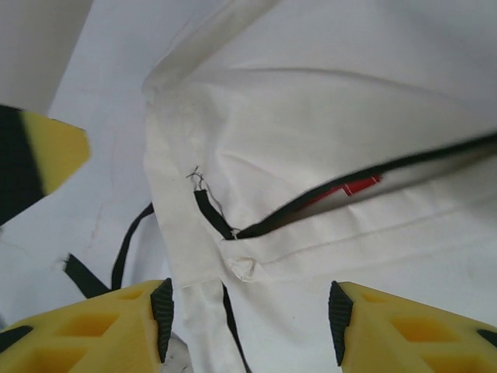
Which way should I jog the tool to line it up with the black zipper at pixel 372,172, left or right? Right
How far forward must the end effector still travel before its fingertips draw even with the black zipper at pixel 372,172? 9.7 cm
